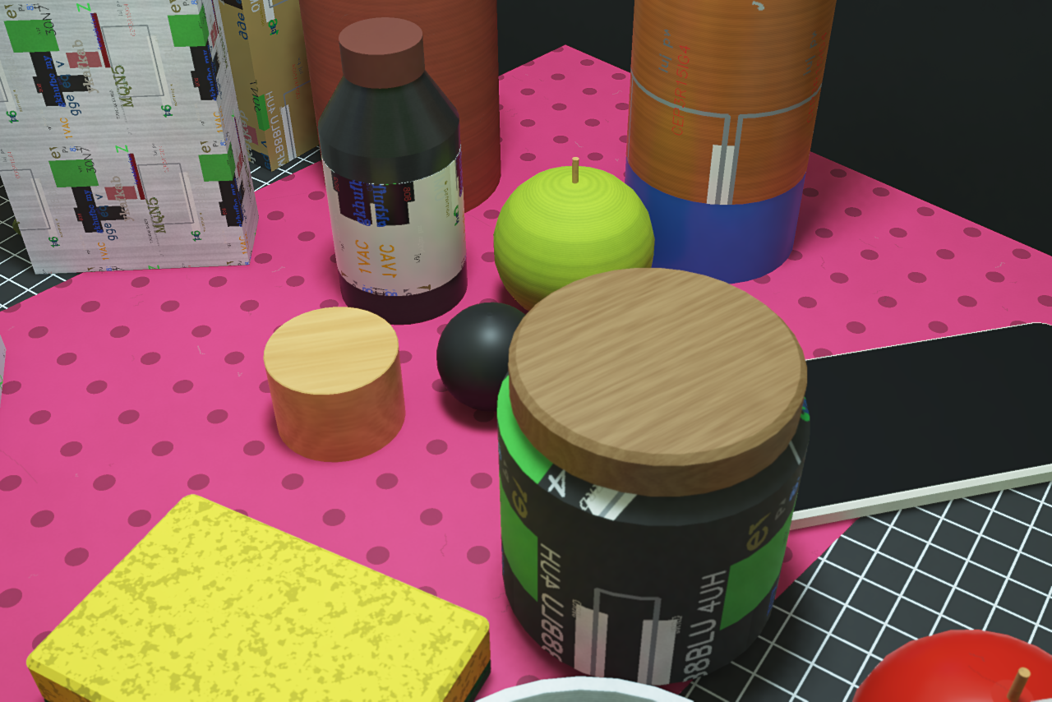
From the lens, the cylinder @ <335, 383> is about 393 mm away.
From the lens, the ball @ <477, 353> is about 403 mm away.
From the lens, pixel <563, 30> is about 860 mm away.
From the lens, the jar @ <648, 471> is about 281 mm away.
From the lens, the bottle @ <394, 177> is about 423 mm away.
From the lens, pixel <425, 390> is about 439 mm away.
